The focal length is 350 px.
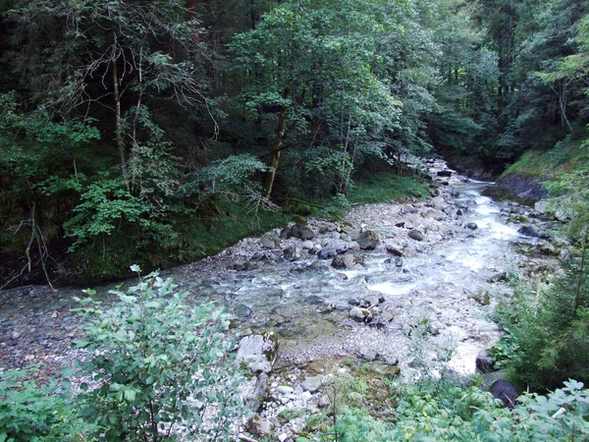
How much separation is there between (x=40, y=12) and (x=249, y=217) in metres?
7.65

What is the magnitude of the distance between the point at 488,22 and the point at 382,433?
115 feet

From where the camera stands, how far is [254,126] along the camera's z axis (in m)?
14.1

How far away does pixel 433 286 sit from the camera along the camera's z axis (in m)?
8.96

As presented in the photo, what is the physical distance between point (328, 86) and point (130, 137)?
6217 millimetres

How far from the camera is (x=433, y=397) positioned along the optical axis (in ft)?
13.8

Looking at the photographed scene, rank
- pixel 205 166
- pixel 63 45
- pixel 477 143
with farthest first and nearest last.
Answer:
1. pixel 477 143
2. pixel 205 166
3. pixel 63 45

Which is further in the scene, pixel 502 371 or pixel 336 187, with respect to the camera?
pixel 336 187

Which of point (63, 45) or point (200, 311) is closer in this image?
point (200, 311)

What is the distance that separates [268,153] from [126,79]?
5056 mm

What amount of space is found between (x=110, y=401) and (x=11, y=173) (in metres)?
8.79

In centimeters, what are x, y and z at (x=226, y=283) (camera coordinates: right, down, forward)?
(-180, 165, 913)

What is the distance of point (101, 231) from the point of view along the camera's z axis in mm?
8352

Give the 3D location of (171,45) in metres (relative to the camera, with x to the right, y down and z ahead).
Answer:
(-3.49, -4.97, 9.79)

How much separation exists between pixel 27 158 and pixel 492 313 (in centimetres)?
1110

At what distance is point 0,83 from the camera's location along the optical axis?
9477 millimetres

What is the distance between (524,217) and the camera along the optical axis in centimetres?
1398

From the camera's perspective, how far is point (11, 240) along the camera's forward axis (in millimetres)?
8492

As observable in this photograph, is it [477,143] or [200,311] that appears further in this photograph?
[477,143]

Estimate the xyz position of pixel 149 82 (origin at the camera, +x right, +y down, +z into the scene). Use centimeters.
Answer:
(-363, -346, 866)

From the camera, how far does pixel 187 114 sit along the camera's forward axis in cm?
1103

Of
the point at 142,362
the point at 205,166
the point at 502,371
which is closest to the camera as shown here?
the point at 142,362

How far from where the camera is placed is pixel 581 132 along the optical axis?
1689 cm
